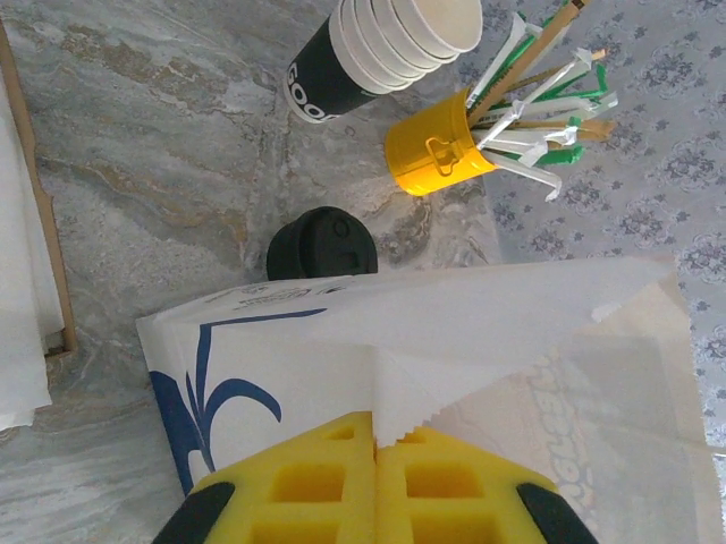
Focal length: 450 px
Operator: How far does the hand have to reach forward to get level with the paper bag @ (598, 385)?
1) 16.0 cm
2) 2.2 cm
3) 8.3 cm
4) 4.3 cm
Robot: 4
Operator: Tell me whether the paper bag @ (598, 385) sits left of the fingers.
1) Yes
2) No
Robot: 2
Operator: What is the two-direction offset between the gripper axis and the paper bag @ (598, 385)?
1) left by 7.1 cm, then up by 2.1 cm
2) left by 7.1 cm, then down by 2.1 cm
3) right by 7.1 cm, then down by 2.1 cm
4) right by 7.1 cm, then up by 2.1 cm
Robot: 3
